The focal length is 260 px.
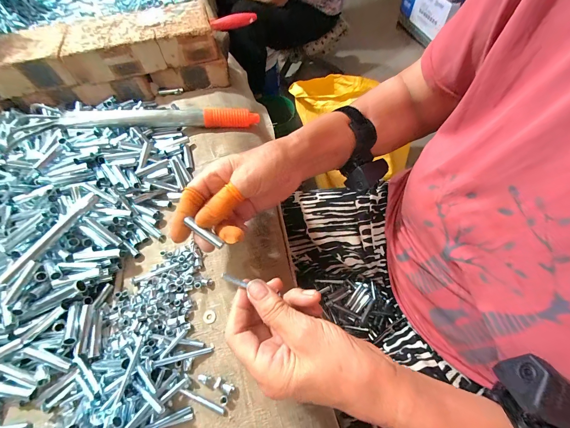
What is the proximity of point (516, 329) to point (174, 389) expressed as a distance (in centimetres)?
30.9

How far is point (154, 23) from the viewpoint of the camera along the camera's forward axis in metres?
0.427

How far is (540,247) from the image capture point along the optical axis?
7.78 inches

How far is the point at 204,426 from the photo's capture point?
0.230 metres

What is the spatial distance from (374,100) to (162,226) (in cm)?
32.2

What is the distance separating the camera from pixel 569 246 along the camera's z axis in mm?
179

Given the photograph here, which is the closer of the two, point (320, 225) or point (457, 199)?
point (457, 199)

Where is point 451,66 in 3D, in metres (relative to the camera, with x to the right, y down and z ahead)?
(0.175, -0.155, 0.270)

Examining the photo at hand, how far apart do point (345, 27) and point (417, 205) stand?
46.27 inches

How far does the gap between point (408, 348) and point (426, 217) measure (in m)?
0.195

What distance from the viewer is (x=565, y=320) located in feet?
0.632

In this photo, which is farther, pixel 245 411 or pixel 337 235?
pixel 337 235

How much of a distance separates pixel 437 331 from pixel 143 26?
24.86 inches

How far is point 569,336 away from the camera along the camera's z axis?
19.4 centimetres

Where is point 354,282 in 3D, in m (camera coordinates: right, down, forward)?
(0.134, 0.132, 0.494)

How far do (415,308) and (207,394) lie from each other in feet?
0.880

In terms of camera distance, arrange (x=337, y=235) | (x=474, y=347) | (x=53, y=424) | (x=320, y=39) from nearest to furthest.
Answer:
(x=53, y=424)
(x=474, y=347)
(x=337, y=235)
(x=320, y=39)

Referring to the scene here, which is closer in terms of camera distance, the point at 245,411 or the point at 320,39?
the point at 245,411

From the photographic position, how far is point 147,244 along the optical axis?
32.6 cm

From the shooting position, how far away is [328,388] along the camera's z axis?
0.573ft

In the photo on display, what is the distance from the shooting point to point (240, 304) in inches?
8.59

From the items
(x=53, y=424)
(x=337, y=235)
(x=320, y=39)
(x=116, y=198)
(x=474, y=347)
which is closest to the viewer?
(x=53, y=424)

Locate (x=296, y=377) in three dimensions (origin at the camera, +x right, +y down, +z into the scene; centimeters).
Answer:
(0.8, 11.5, 18.0)
